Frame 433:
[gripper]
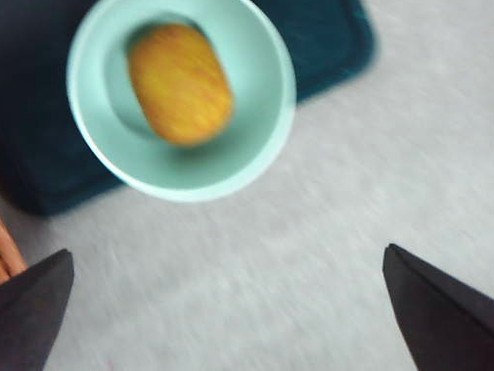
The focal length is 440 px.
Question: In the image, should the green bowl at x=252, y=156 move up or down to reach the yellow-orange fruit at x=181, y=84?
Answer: Up.

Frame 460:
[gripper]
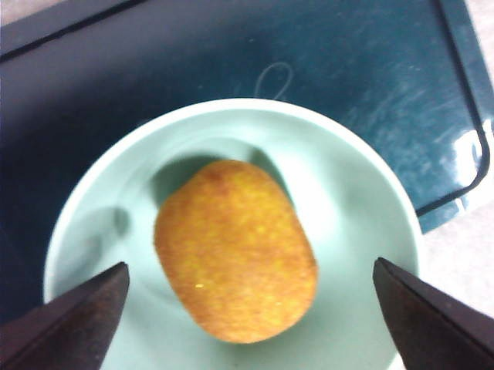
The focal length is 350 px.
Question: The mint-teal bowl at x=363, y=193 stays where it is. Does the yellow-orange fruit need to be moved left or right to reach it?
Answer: Right.

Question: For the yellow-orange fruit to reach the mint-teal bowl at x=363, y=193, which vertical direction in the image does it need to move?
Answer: Up.

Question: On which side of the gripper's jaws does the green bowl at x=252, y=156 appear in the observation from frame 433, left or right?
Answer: Right.

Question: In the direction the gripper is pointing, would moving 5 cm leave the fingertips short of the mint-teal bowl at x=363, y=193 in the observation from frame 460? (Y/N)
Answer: N.

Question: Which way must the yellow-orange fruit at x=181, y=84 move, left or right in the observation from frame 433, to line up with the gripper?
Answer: Right.

